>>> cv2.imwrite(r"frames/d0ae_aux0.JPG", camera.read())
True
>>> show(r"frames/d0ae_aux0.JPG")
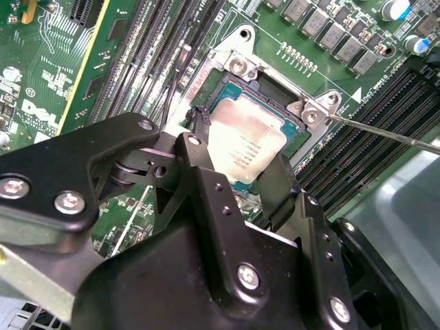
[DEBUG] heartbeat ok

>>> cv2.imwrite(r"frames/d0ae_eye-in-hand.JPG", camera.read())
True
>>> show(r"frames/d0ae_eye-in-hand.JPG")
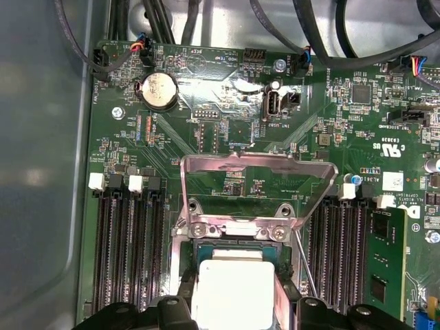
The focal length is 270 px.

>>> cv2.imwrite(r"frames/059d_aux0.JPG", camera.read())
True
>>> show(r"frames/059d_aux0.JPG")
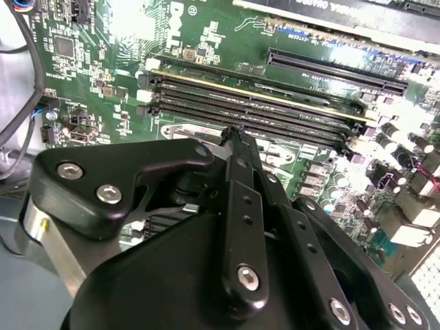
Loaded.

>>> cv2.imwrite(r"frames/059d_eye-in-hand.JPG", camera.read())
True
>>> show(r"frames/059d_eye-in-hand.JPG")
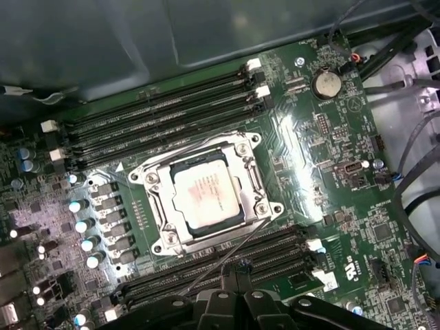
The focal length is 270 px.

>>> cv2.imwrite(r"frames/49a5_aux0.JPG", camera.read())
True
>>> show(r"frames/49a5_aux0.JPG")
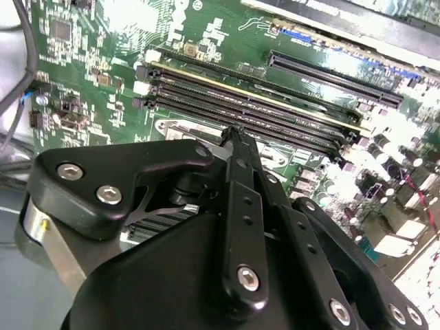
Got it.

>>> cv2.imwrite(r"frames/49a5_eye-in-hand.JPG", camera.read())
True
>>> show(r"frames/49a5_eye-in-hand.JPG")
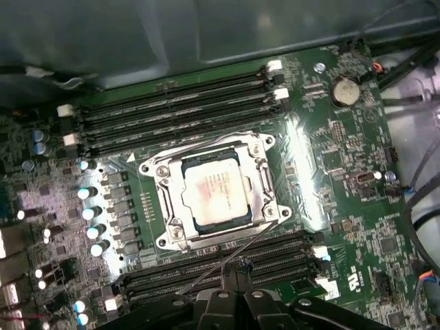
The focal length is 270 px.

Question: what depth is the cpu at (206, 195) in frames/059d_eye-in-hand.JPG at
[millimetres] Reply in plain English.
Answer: Around 199 mm.

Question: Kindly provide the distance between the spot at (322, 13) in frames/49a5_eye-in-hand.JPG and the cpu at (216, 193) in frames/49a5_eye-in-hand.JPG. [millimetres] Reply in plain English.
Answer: approx 134 mm

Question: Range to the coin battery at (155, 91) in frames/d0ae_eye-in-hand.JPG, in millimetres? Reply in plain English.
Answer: That's 157 mm.

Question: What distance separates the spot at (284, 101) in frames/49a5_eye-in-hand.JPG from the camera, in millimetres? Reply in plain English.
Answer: Approximately 194 mm.

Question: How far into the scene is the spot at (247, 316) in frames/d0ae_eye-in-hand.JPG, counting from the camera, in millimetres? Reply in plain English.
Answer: Somewhere near 143 mm.

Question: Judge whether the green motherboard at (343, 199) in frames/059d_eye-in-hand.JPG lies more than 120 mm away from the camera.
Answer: Yep.

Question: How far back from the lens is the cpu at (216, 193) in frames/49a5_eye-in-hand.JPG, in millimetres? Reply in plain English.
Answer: Around 198 mm.

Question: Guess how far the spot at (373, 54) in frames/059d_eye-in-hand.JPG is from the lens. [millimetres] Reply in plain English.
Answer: Estimated at 229 mm.

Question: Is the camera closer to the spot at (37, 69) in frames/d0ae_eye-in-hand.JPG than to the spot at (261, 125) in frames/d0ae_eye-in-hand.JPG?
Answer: Yep.

